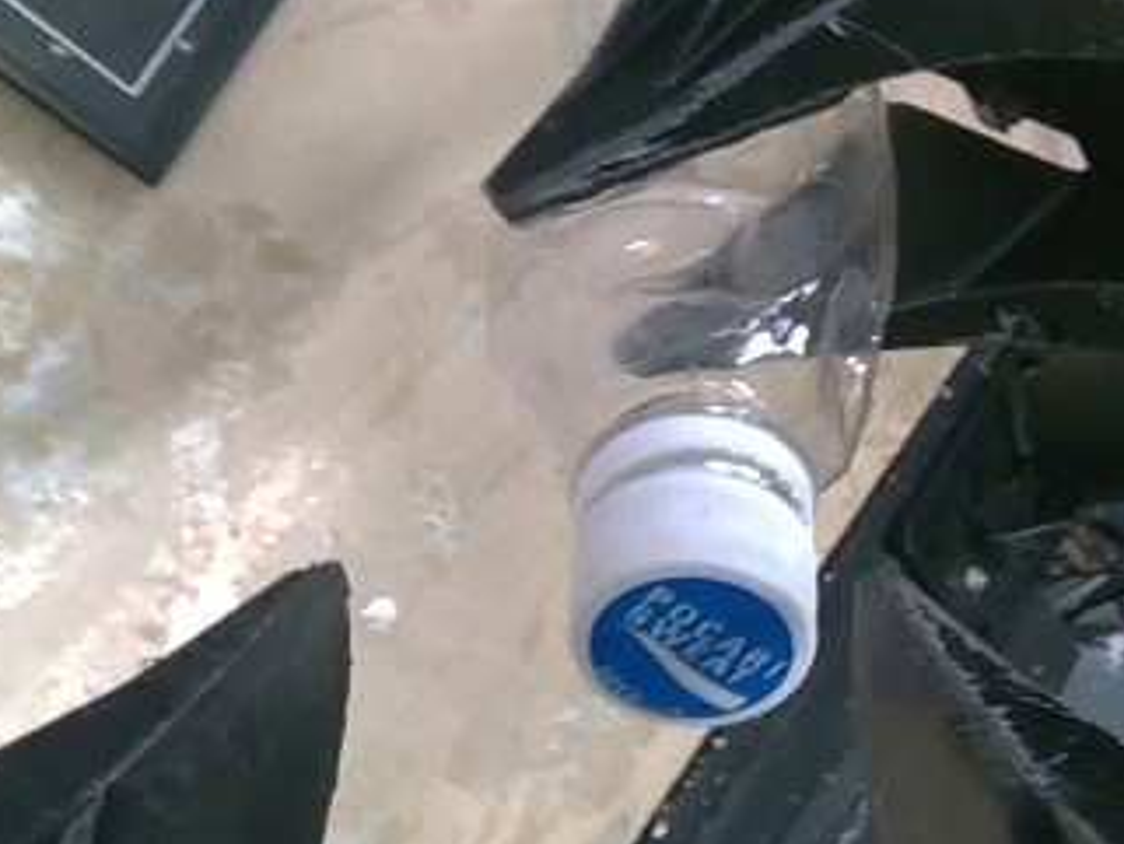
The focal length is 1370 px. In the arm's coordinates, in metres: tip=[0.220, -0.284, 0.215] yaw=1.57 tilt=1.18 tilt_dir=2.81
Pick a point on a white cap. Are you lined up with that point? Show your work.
White cap: pixel (698, 551)
Going straight down, the gripper lands at: (42, 630)
Gap right in the picture ~ 0.013 m
Gap up in the picture ~ 0.005 m
Picture right, in the arm's axes = (cos(yaw), sin(yaw)) = (cos(1.57), sin(1.57)) = (0.001, 1.000)
Picture up, in the arm's axes = (-sin(yaw), cos(yaw)) = (-1.000, 0.001)
Move = gap right * picture right + gap up * picture up = 0.013 * (0.001, 1.000) + 0.005 * (-1.000, 0.001) = (-0.005, 0.013) m
New position = tip + move = (0.220, -0.284) + (-0.005, 0.013) = (0.215, -0.271) m
Length of the move = sqrt((-0.005)**2 + 0.013**2) = 0.014 m
Lined up (within 0.02 m)? 0.014 < 0.02, so yes
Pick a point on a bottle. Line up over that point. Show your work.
Bottle: pixel (691, 320)
Going straight down, the gripper lands at: (42, 630)
Gap right in the picture ~ 0.026 m
Gap up in the picture ~ 0.038 m
Picture right, in the arm's axes = (cos(yaw), sin(yaw)) = (cos(1.57), sin(1.57)) = (0.001, 1.000)
Picture up, in the arm's axes = (-sin(yaw), cos(yaw)) = (-1.000, 0.001)
Move = gap right * picture right + gap up * picture up = 0.026 * (0.001, 1.000) + 0.038 * (-1.000, 0.001) = (-0.038, 0.026) m
New position = tip + move = (0.220, -0.284) + (-0.038, 0.026) = (0.182, -0.258) m
Length of the move = sqrt((-0.038)**2 + 0.026**2) = 0.046 m
Already lined up (within 0.02 m)? 0.046 >= 0.02, so no
